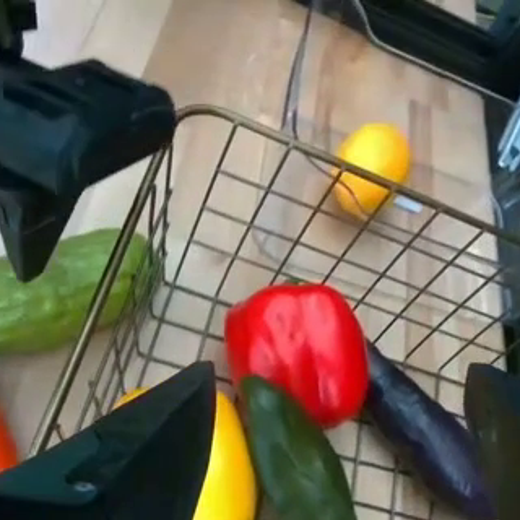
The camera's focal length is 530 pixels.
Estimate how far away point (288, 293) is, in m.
0.282
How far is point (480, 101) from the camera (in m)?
0.549
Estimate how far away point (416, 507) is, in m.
0.328
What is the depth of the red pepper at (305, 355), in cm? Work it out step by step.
Physical size ≈ 7.3 cm
Edge pixels: (227, 361), (365, 352)
Size in pixels = sqrt((365 - 227)^2 + (361 - 352)^2) = 138 px
Depth = focal length * physical size / size in pixels = 530 * 7.3 / 138 = 28.0 cm
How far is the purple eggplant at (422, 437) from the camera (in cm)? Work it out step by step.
Physical size ≈ 3.8 cm
Edge pixels: (403, 455), (449, 413)
Size in pixels = sqrt((449 - 403)^2 + (455 - 413)^2) = 62 px
Depth = focal length * physical size / size in pixels = 530 * 3.8 / 62 = 32.5 cm
